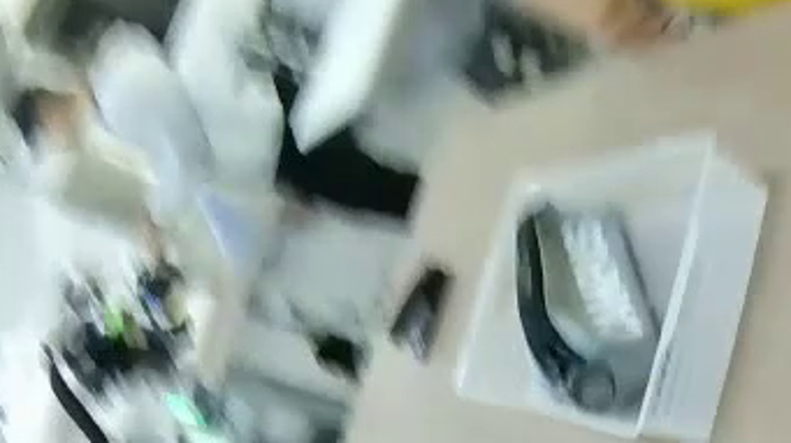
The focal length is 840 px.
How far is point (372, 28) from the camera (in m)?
2.018
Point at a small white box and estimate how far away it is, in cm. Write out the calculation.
Pixel: (655, 186)
Endpoints: (578, 423), (648, 144)
Size in pixels = sqrt((648 - 578)^2 + (423 - 144)^2) = 288 px
Actual size ≈ 22.0 cm
Distance = focal length * actual size / size in pixels = 840 * 22.0 / 288 = 64.2 cm
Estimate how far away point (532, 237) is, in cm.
75.3
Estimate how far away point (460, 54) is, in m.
2.666
